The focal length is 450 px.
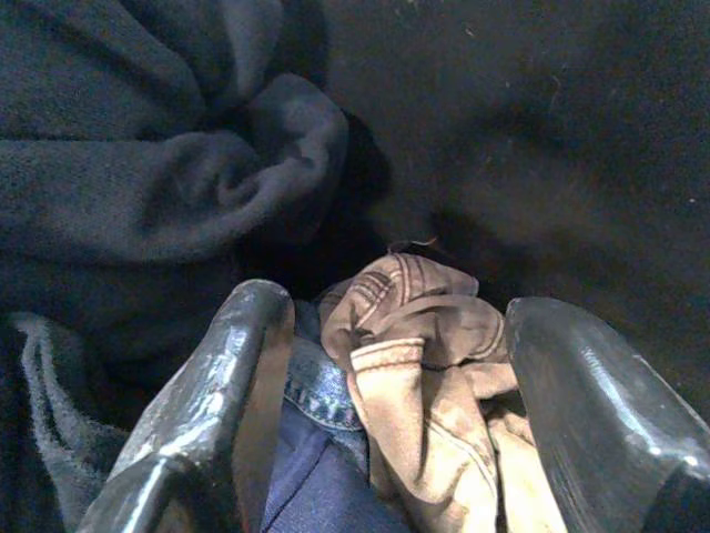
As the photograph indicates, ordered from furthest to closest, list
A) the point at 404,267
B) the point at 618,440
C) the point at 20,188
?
the point at 404,267 → the point at 20,188 → the point at 618,440

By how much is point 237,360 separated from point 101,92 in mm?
94

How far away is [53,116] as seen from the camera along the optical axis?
0.111 m

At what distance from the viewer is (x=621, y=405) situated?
6.2 cm

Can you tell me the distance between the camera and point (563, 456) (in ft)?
0.251

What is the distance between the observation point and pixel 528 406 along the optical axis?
9.4 centimetres

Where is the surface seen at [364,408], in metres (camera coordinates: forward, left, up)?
(0.147, -0.002, -0.046)

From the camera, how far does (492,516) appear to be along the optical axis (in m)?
0.154

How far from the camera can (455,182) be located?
0.782 feet

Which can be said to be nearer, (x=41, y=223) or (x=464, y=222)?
(x=41, y=223)

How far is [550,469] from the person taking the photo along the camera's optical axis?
8.3cm

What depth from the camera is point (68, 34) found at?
4.37 inches

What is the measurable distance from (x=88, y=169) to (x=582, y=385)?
0.121 meters

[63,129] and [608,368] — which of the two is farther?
[63,129]

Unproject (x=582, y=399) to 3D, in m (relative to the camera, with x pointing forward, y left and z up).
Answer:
(0.068, -0.034, -0.020)

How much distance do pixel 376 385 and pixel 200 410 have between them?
9.9 cm
